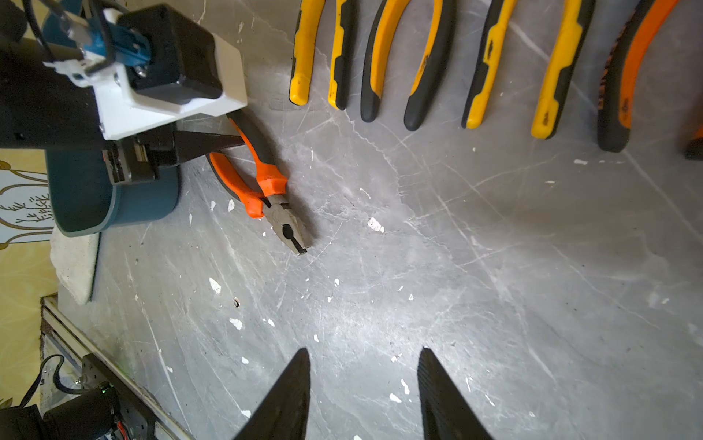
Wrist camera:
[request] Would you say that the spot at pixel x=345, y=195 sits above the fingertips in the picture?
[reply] yes
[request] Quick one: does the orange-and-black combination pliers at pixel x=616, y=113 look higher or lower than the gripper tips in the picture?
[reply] higher
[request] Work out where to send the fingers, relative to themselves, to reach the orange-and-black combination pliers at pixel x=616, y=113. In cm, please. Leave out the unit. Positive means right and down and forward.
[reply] +12.8, -7.8, +7.2
